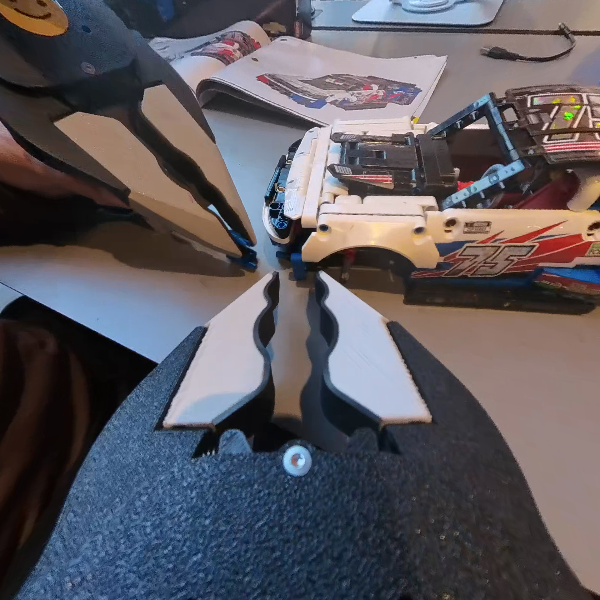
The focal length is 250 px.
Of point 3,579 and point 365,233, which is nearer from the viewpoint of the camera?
point 365,233

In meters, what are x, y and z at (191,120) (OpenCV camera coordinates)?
(-0.064, -0.107, 0.149)

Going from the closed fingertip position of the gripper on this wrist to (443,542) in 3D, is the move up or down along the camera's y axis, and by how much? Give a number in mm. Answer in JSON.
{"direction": "down", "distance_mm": 54}

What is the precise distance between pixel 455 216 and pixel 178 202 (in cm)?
14.4

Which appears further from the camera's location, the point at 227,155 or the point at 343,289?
the point at 227,155

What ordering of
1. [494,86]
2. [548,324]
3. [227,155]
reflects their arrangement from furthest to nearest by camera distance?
[494,86] → [227,155] → [548,324]

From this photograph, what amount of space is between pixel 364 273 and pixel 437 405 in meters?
0.116

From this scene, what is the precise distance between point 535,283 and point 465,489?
0.141m

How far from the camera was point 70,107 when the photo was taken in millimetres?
123

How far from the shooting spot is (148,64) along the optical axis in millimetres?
143

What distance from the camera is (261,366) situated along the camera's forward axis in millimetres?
78

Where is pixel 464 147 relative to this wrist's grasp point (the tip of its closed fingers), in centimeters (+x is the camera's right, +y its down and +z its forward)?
(11.7, -9.4, 2.5)

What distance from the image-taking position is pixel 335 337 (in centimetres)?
9.7

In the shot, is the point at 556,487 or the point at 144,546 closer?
the point at 144,546

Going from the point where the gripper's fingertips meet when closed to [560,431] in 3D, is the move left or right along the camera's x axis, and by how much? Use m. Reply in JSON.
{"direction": "right", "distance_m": 0.122}

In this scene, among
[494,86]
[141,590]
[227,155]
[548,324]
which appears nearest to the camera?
[141,590]

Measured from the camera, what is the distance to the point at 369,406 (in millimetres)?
67

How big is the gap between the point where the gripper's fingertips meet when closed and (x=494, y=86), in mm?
345

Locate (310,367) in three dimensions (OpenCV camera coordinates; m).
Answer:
(0.006, 0.038, 0.143)

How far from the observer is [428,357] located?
82mm

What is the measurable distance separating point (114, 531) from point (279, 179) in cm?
17.6

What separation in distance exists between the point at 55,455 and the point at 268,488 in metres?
0.240

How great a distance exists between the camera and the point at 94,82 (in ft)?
0.413

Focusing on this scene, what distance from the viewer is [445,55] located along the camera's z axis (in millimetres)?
340

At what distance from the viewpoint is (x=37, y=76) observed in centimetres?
11.2

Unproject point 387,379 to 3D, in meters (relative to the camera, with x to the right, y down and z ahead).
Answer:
(0.026, 0.023, 0.074)

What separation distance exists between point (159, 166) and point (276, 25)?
43.9cm
